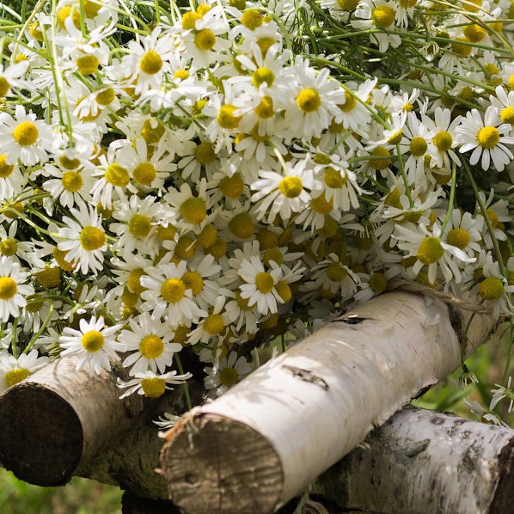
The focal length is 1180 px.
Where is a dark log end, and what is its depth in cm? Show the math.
Position in the image: (37, 435)
Edge pixels: (9, 389), (65, 483)
Span in the image = √((65 - 9)² + (483 - 389)²) = 109 px
True span ≈ 3.9 cm
Depth = focal length × true span / span in the image = 1180 × 3.9 / 109 = 42.2 cm
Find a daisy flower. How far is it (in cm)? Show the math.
Position in the image: (151, 383)
Edge pixels: (119, 387), (191, 376)
Span in the image = √((191 - 119)² + (387 - 376)²) = 73 px
True span ≈ 2.6 cm
Depth = focal length × true span / span in the image = 1180 × 2.6 / 73 = 42.0 cm
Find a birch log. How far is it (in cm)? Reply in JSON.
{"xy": [60, 421], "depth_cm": 41.8}
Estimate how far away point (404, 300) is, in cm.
45.6
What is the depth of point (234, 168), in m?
0.418
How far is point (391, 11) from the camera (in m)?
0.462
